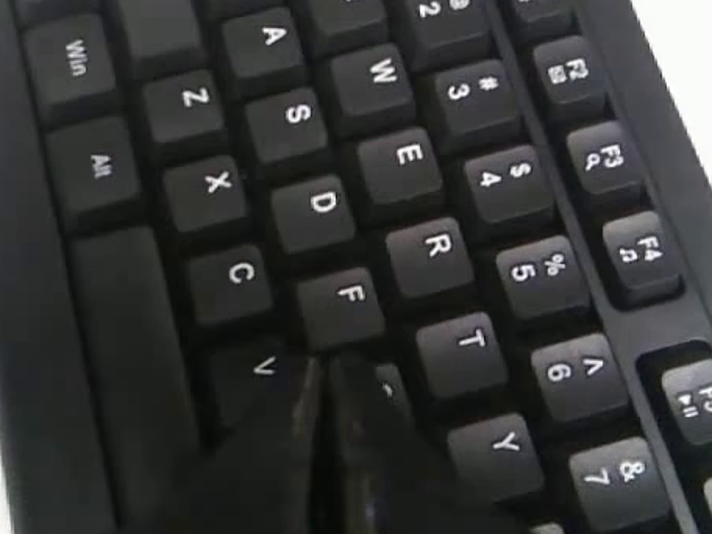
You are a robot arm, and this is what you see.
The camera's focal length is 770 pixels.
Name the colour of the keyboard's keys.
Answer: The keys are black.
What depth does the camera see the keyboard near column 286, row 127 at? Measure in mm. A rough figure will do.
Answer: 152 mm.
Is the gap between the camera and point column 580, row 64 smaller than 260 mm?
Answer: Yep.
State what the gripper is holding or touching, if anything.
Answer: Possibly touching the keyboard near the G key; contact is unclear.
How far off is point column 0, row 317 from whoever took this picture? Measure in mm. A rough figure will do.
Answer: 147 mm.
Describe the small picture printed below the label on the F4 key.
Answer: The F4 key has a white music note symbol printed on it.
